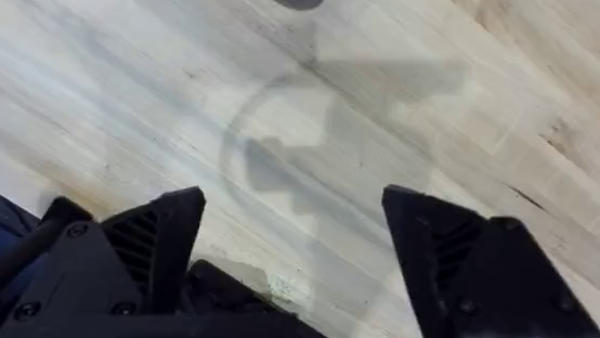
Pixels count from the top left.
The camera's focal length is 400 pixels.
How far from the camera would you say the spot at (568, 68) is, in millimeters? Estimated at 408mm.
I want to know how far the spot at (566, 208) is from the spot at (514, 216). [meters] It's about 0.057m.
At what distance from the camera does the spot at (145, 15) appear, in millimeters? Roughly 391mm.
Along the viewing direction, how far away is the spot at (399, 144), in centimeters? Its depth is about 42.7cm.
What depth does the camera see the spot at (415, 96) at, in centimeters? The spot at (415, 96) sits about 41.4cm away.
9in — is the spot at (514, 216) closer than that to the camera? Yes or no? no
